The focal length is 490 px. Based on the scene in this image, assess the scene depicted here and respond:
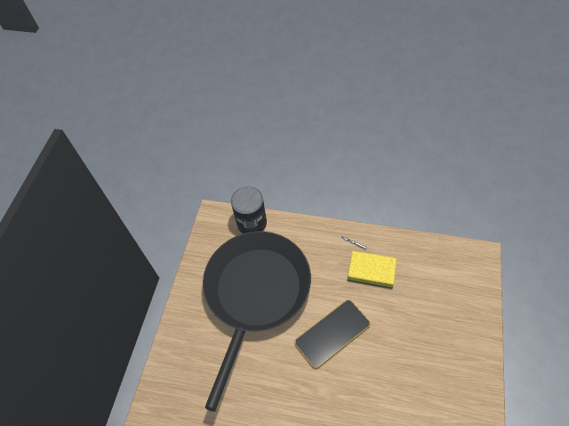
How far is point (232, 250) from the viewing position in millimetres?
1149

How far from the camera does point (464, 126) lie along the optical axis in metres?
2.15

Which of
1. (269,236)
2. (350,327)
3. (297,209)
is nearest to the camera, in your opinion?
(350,327)

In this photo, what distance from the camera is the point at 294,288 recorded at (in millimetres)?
1109

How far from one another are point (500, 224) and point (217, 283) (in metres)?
1.25

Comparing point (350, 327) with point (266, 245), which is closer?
point (350, 327)

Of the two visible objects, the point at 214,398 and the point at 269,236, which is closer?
the point at 214,398

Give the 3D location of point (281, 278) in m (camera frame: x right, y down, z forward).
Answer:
(-0.007, 0.149, 1.125)

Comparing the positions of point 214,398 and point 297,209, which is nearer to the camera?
point 214,398

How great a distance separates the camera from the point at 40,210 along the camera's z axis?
3.612 ft

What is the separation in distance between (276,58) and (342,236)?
1529 mm

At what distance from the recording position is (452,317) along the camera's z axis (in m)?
1.06

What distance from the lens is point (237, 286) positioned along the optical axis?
1.12 metres

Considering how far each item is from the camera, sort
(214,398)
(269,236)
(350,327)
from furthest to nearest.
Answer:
(269,236) > (350,327) > (214,398)

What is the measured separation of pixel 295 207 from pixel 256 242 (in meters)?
0.83

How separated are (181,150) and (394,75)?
105.8 cm

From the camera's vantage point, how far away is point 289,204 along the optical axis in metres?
1.99

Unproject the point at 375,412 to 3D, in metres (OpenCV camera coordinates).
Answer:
(0.179, 0.393, 0.968)

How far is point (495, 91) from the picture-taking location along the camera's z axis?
2248 mm

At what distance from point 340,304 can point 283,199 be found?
96.7 centimetres

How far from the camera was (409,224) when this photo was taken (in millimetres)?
1908

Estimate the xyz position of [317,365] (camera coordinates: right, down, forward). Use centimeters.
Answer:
(6.9, 31.4, 101.4)

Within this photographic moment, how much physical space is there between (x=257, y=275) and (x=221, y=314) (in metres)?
0.13
